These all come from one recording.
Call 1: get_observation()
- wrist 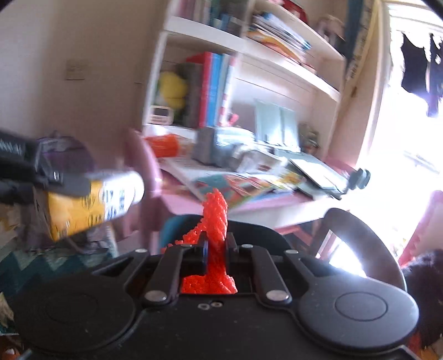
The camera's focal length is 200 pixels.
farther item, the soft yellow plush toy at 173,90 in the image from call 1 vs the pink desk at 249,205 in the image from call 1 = The soft yellow plush toy
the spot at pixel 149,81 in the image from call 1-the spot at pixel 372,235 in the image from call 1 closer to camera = The spot at pixel 372,235 in the image from call 1
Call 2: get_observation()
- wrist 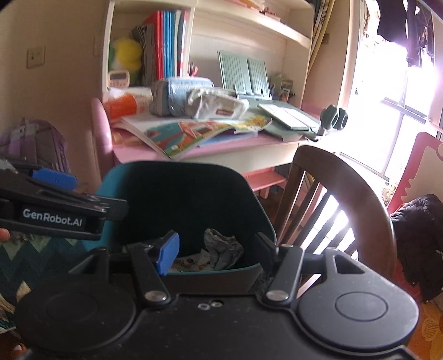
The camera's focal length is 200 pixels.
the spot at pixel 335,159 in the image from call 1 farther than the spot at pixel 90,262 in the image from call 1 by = 59.5cm
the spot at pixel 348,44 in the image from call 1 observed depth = 89.4cm
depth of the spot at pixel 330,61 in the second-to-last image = 103.5cm
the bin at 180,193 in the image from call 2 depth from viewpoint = 37.8cm
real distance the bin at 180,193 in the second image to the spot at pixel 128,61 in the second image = 53.8cm
